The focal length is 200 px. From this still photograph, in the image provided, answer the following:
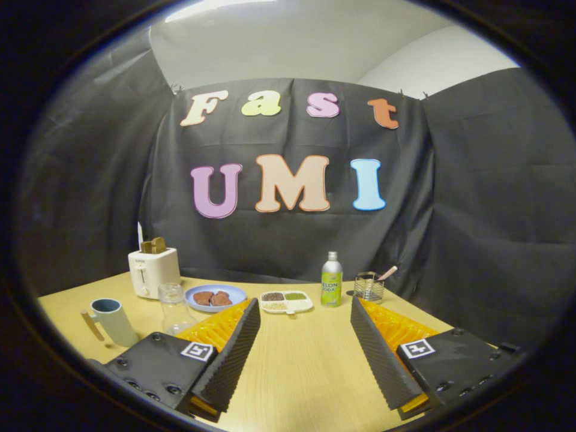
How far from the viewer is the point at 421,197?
886 millimetres

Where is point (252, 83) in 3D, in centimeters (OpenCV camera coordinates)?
(-29.1, -109.0, 108.9)

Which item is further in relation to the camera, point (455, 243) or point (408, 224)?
point (408, 224)

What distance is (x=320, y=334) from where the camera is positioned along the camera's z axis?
14.56 inches

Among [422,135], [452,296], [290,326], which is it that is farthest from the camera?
[422,135]

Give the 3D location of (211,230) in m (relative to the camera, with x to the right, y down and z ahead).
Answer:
(-0.409, 0.082, 0.994)

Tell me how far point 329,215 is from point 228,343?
0.908 meters

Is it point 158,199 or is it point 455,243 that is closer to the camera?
point 455,243

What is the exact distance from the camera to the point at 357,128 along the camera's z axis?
0.982 metres

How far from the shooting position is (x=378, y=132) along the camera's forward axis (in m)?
0.972

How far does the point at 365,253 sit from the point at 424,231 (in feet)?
1.201

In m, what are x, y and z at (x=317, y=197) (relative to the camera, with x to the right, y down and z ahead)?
(0.145, -0.104, 0.959)

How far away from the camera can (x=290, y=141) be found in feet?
3.280

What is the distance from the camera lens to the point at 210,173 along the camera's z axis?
39.77 inches

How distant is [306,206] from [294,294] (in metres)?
0.506

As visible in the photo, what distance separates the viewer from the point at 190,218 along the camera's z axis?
100.0cm

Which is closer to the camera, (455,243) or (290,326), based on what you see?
(290,326)

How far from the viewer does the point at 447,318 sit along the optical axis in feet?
1.976

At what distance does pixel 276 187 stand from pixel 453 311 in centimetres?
117.4

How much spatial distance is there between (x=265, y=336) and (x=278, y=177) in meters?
0.812

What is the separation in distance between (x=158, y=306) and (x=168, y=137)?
1.141 metres

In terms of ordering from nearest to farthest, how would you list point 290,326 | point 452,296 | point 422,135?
point 290,326 → point 452,296 → point 422,135

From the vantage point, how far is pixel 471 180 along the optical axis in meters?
0.636
